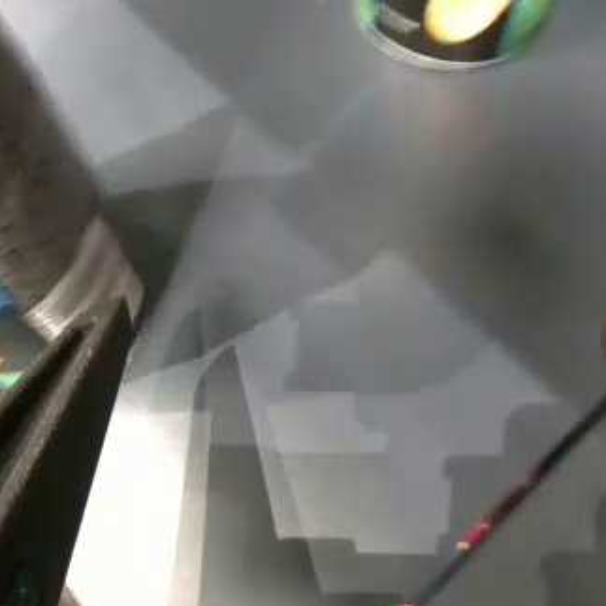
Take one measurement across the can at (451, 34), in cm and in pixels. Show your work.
True size ≈ 5.6 cm
Edge pixels: (371, 34), (533, 34)
Size in pixels = 533 - 371 = 162 px
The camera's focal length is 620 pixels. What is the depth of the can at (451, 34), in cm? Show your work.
Distance = focal length * true size / size in pixels = 620 * 5.6 / 162 = 21.4 cm
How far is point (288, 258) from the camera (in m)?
0.19
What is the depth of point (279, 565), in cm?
15.3
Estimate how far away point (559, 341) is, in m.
0.18
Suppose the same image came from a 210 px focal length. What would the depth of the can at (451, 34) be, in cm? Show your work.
Distance = focal length * true size / size in pixels = 210 * 5.6 / 162 = 7.3 cm
